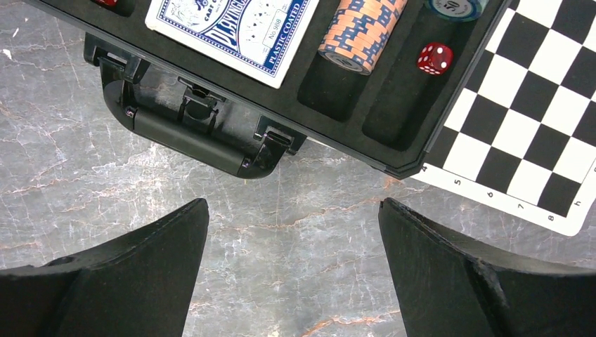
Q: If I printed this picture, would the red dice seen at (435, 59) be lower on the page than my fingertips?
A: no
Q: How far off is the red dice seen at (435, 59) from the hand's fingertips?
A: 0.157 metres
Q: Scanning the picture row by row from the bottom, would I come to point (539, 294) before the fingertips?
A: yes
